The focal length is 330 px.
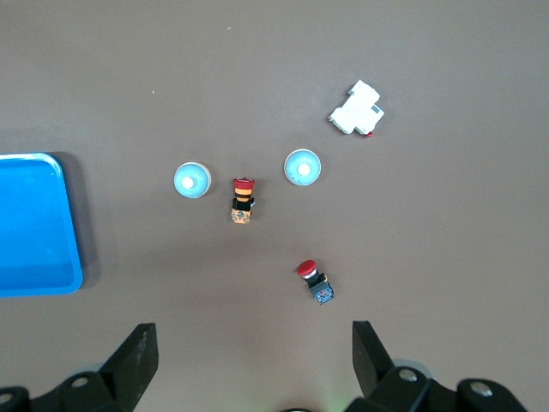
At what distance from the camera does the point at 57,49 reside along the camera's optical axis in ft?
1.833

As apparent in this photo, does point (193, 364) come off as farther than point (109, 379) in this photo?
Yes

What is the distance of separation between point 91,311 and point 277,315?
373mm

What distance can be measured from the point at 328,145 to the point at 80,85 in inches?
17.50

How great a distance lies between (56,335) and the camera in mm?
673

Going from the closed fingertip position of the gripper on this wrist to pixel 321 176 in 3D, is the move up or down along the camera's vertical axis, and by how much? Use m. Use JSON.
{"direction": "up", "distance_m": 0.115}

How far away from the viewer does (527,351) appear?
0.650 meters

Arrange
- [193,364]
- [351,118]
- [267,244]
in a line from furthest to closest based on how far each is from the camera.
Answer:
[193,364], [267,244], [351,118]

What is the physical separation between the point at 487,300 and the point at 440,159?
29.3 centimetres

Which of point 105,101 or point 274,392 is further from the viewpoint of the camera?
point 274,392

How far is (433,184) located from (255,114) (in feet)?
1.112

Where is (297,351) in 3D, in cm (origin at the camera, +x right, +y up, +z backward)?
(4.2, -29.0, -66.6)

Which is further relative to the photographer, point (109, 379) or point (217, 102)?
point (217, 102)

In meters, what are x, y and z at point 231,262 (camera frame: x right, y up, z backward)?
(-0.086, -0.104, -0.630)

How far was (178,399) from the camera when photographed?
0.698 meters

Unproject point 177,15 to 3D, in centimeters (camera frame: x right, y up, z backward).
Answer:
(-16.4, 31.6, -54.3)

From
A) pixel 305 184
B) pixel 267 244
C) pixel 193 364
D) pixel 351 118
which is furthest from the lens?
pixel 193 364

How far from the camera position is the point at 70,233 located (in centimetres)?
59.2

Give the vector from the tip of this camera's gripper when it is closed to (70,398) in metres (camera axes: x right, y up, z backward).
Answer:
(-0.049, 0.004, 0.068)

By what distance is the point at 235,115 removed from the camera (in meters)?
0.575

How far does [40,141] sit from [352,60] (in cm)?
56.7

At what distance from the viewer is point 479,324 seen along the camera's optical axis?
0.642 meters

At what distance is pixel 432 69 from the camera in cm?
54.9

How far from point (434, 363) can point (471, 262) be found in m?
0.222

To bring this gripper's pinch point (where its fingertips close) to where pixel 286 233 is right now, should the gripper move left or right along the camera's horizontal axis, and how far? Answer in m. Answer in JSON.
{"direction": "right", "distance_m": 0.029}

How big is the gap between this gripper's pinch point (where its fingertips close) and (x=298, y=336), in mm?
536

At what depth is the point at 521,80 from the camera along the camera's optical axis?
547 mm
